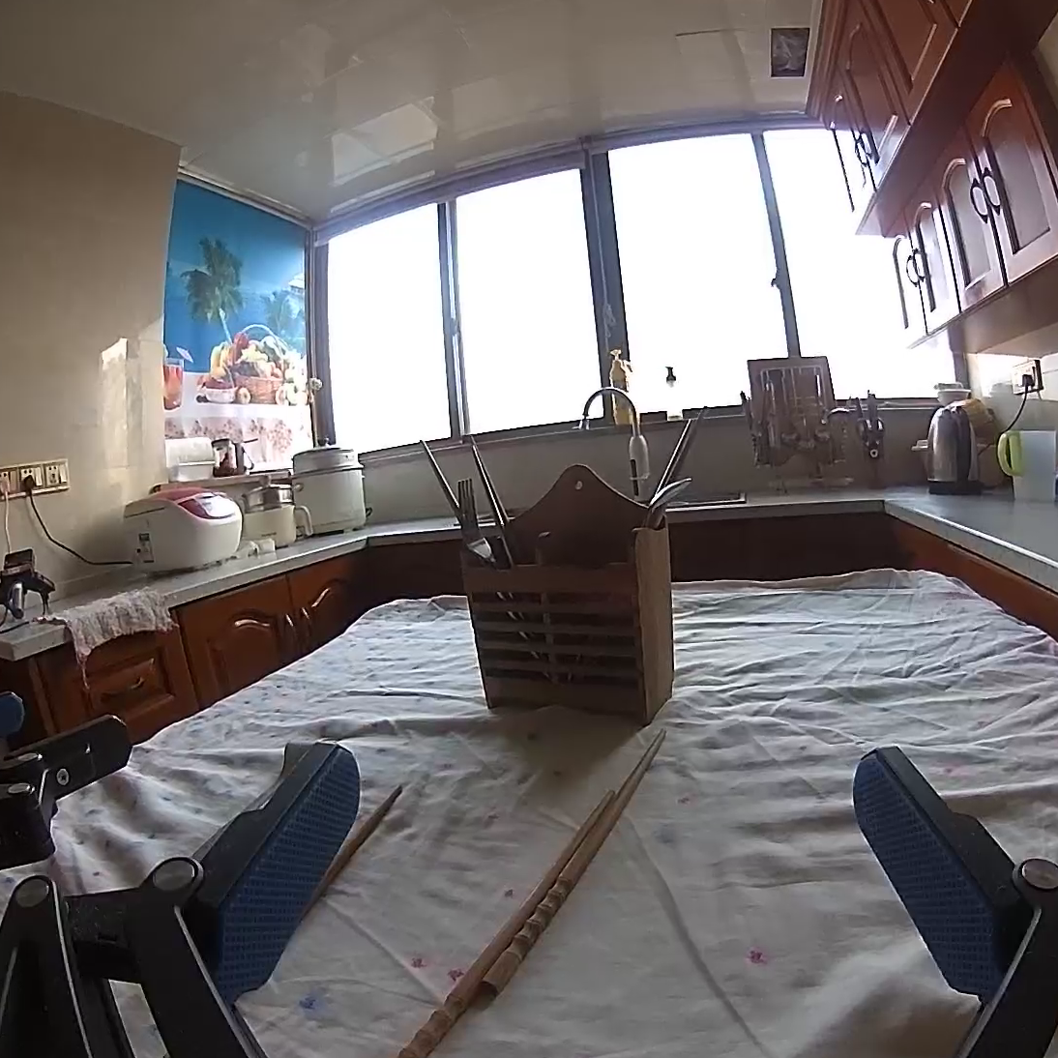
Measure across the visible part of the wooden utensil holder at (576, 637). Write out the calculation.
Real span ≈ 15.5 cm
Edges: (475, 638), (672, 623)
Apparent span = √((672 - 475)² + (638 - 623)²) = 198 px
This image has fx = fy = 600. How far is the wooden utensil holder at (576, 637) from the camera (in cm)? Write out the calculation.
Depth = focal length · real span / apparent span = 600 · 15.5 / 198 = 47.0 cm
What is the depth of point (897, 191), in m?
1.295
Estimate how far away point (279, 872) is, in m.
0.074
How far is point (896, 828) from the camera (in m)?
0.087
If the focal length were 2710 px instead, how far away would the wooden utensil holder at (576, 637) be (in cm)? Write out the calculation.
Depth = focal length · real span / apparent span = 2710 · 15.5 / 198 = 212.1 cm
